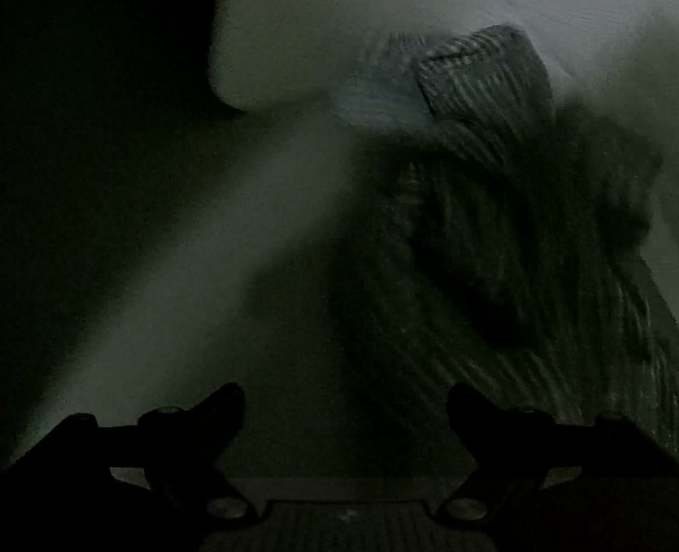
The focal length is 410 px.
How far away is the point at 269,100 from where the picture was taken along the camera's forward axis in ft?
1.037

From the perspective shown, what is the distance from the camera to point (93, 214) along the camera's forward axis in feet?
0.741

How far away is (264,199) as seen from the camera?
281 mm

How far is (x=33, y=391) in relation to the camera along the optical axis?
170 mm

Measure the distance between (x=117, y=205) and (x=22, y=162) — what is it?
9.1 cm

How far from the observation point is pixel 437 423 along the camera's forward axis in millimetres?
243

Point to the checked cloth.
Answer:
(504, 224)

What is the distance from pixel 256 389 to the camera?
22.4cm

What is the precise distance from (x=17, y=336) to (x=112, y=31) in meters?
0.295

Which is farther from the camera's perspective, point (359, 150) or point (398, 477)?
point (359, 150)

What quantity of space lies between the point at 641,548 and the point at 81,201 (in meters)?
0.299

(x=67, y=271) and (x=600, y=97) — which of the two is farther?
(x=600, y=97)

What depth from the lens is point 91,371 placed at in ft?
0.622

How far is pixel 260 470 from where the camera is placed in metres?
0.204

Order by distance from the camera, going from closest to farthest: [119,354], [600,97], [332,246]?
[119,354]
[332,246]
[600,97]

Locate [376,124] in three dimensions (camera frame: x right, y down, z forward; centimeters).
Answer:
(3.3, -13.9, 35.6)

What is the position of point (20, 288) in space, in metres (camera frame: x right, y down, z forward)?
(-0.189, 0.005, 0.187)

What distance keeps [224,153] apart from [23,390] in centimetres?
21.0
